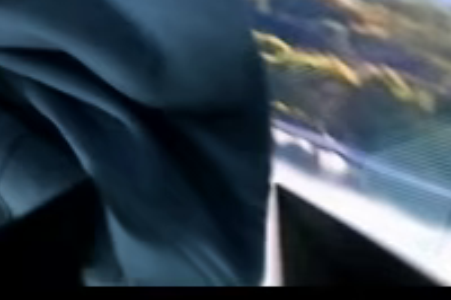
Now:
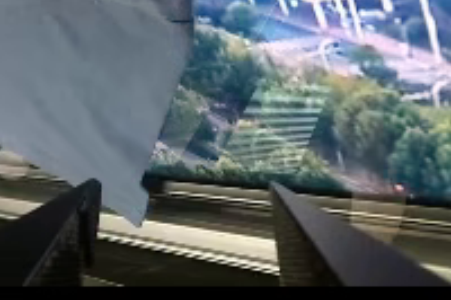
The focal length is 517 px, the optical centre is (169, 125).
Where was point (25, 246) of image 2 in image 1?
on the gripper
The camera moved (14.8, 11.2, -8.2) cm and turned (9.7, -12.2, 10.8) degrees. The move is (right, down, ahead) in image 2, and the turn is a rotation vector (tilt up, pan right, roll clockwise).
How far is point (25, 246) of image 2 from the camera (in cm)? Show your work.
Same point in image 1: it moves with the camera, so can't triangulate
Depth by eye ≈ 12.8 cm
